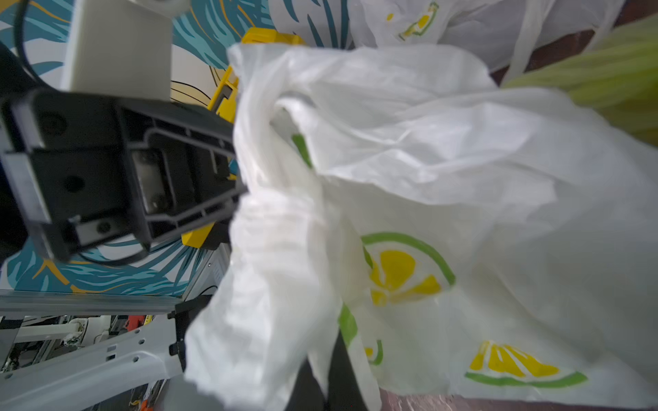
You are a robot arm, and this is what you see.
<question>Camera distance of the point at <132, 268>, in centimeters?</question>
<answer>55.9 cm</answer>
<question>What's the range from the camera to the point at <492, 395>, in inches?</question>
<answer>6.6 in</answer>
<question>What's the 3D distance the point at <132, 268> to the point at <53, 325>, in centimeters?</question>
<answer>70.5 cm</answer>
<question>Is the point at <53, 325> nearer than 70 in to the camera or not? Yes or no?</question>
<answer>Yes</answer>
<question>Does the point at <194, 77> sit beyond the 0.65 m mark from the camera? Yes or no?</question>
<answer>No</answer>
